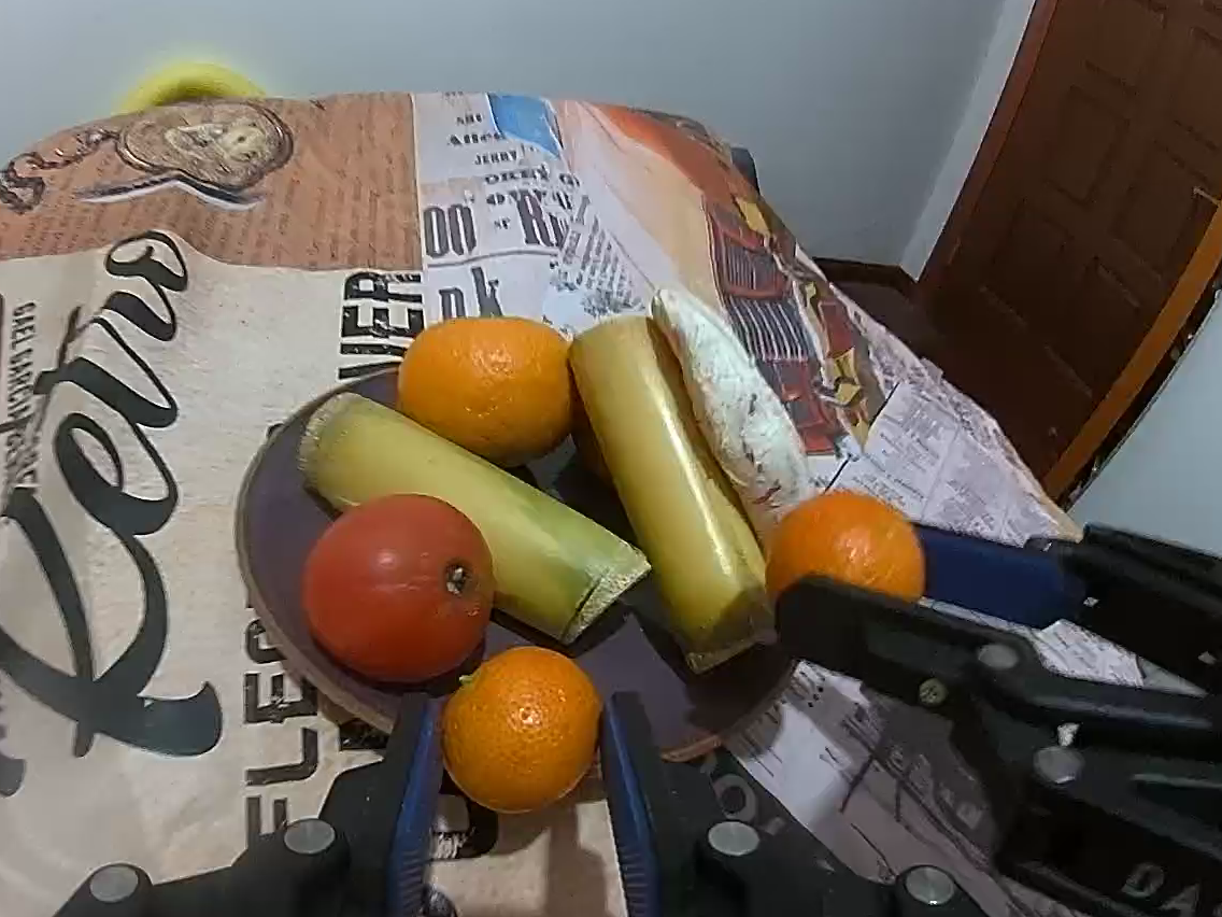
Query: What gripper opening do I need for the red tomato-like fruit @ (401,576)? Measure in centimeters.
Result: The red tomato-like fruit @ (401,576): about 4.7 cm.
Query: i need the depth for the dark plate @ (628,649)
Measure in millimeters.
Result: The dark plate @ (628,649) sits about 203 mm away.
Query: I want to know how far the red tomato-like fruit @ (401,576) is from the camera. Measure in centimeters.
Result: Depth: 14.9 cm.
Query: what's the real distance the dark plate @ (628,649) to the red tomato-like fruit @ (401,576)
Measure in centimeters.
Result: Best guess: 8.5 cm.
